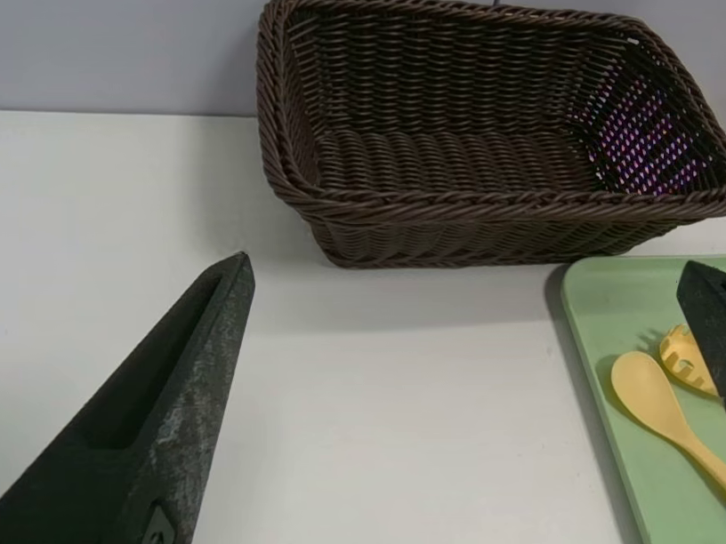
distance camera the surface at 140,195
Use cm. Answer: 42.3
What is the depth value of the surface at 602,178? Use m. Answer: 0.453
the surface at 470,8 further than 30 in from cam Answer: Nope.
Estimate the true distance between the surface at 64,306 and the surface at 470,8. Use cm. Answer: 33.7
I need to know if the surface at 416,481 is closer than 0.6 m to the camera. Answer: Yep.
